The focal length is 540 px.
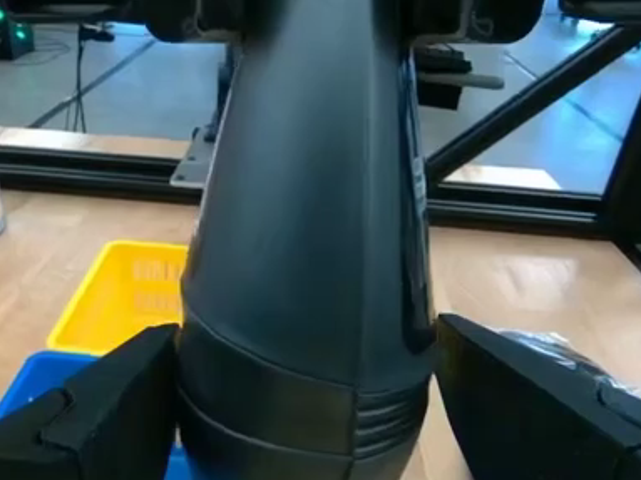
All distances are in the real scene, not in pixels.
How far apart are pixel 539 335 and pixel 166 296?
0.274 m

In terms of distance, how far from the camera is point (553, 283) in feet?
1.611

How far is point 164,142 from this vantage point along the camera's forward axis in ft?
2.196

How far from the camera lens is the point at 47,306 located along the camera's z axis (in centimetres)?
38.1

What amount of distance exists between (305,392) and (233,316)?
0.014 meters

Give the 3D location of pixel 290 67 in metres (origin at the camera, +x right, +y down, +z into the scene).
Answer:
(-0.004, -0.022, 0.070)

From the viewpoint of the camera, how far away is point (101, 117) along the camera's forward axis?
2958 mm

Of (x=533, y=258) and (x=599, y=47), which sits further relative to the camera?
(x=533, y=258)

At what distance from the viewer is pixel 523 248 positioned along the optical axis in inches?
21.31

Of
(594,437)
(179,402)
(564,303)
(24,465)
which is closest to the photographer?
(24,465)

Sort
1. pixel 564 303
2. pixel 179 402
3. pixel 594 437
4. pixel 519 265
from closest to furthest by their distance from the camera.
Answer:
1. pixel 594 437
2. pixel 179 402
3. pixel 564 303
4. pixel 519 265

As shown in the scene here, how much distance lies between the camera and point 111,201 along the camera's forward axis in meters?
0.534

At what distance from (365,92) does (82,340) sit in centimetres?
28.4

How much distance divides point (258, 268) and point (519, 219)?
53.2 centimetres

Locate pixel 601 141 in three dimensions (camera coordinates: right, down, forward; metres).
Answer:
(1.633, -0.581, 3.384)

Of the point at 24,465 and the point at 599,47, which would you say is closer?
the point at 24,465

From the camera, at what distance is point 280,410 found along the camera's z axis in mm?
75

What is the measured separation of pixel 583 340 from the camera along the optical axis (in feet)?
1.390

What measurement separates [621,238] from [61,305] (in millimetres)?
524

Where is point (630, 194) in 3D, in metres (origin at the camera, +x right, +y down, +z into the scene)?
(0.291, -0.043, 0.550)

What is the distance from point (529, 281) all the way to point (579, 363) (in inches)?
5.02

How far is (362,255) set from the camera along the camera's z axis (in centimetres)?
7.1

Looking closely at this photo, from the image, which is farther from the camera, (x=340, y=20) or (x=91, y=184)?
(x=91, y=184)
